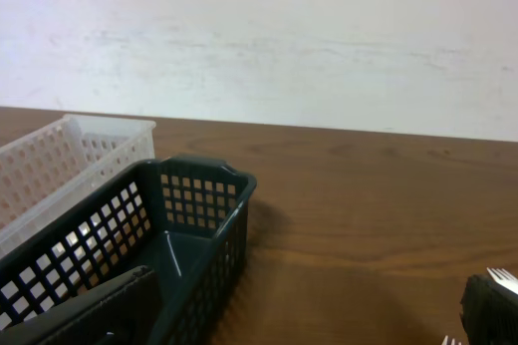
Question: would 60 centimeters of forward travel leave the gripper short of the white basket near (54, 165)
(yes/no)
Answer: no

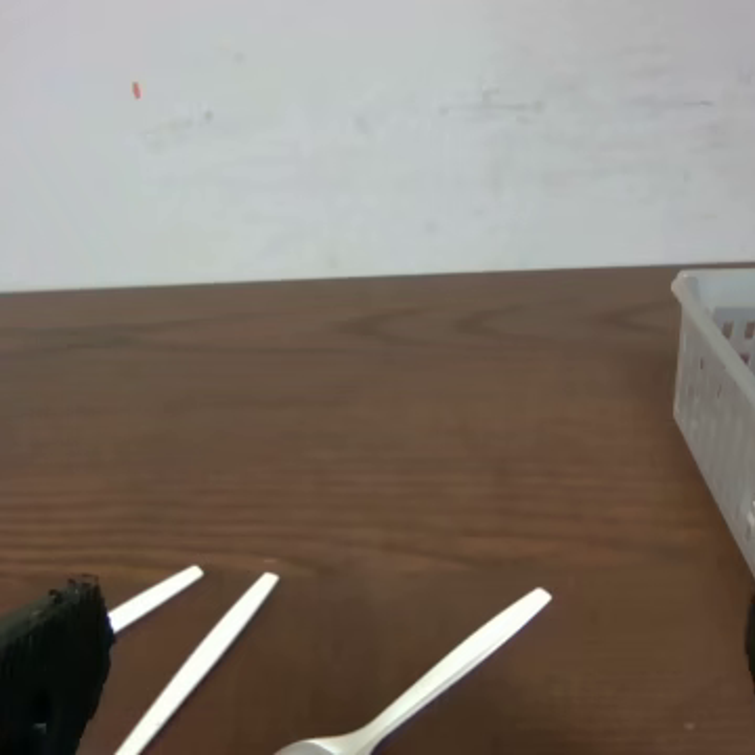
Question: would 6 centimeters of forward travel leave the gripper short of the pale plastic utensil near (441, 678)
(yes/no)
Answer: yes

